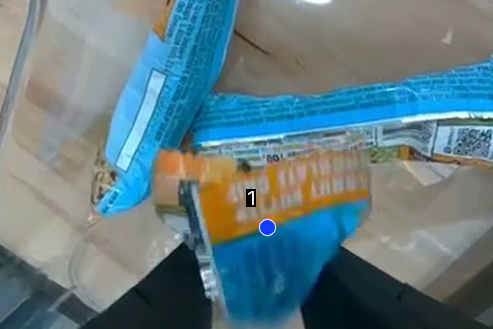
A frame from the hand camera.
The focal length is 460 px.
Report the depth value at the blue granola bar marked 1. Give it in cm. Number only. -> 8
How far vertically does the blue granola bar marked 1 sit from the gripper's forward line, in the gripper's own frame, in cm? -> up: 2
